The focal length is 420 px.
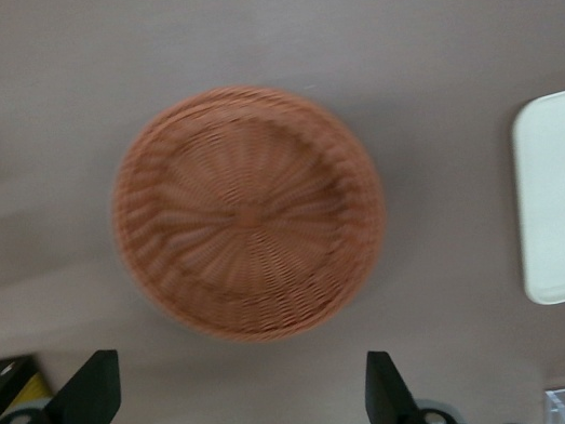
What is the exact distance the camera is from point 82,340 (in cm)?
56.5

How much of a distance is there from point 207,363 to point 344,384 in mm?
196

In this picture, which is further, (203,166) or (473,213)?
(473,213)

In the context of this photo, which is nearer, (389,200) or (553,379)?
(389,200)

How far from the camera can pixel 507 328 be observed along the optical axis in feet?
1.845

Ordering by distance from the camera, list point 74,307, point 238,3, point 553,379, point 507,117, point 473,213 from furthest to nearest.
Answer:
point 553,379 → point 74,307 → point 473,213 → point 507,117 → point 238,3

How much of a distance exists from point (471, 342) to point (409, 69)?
371 mm

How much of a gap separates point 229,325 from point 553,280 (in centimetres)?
41.8

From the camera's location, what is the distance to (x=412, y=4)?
1.425 ft

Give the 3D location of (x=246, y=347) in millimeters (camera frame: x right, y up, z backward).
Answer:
(-49, -187, -570)

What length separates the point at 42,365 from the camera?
58.0 centimetres

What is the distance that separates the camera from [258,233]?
1.650 ft

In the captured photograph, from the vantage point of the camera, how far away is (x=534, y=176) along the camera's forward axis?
0.492 metres

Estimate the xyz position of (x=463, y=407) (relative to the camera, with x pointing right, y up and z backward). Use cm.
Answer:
(26.6, -28.6, -60.7)

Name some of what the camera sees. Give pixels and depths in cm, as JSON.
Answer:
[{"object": "basket", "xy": [249, 211], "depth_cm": 49.3}]

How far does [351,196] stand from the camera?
0.469 meters

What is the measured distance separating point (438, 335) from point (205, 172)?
37.7cm

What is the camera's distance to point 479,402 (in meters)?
0.604
